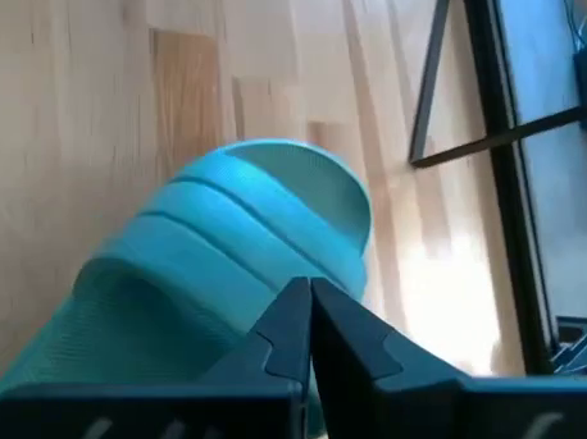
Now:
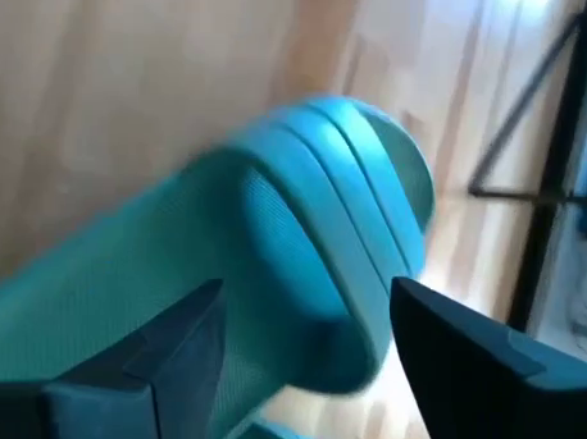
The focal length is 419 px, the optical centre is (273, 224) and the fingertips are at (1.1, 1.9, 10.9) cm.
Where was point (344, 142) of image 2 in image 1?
[225, 199]
